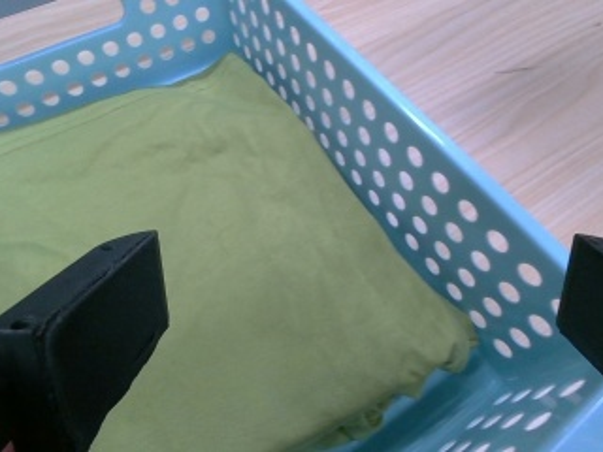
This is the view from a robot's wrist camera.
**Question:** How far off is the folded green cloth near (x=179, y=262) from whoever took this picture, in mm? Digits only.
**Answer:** 197

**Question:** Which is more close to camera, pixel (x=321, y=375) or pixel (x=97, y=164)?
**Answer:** pixel (x=321, y=375)

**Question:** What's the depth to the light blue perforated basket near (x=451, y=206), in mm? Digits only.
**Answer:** 153

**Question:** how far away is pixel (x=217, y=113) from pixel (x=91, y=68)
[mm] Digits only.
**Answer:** 89

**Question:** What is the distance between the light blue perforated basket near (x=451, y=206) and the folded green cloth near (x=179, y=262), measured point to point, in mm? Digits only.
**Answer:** 125

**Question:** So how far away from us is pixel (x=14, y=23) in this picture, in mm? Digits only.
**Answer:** 328

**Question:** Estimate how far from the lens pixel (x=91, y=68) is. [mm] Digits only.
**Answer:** 254

